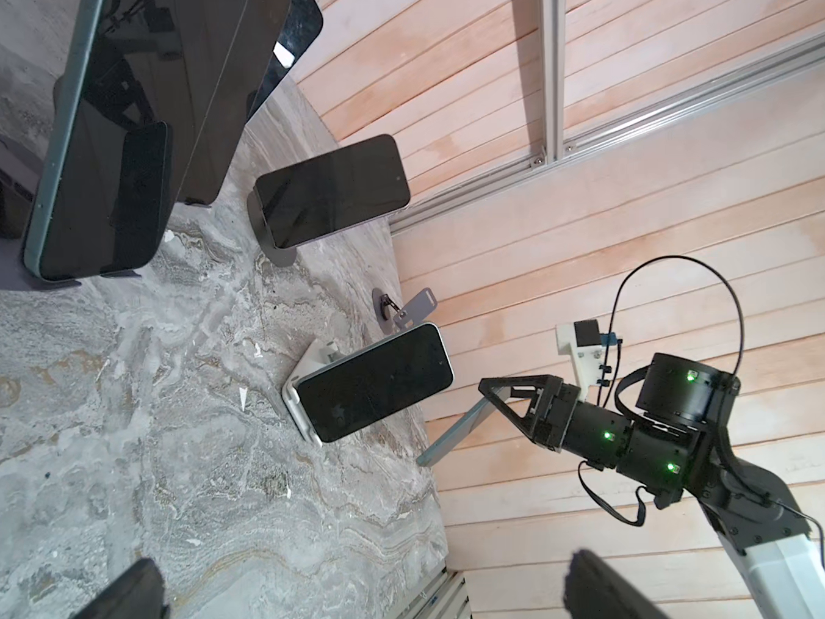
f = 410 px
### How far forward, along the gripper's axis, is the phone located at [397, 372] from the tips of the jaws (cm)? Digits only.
27.9

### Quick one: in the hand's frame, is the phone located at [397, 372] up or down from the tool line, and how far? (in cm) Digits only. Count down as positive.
11.3

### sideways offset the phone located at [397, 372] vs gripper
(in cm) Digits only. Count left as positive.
-3.7

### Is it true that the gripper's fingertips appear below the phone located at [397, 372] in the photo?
yes

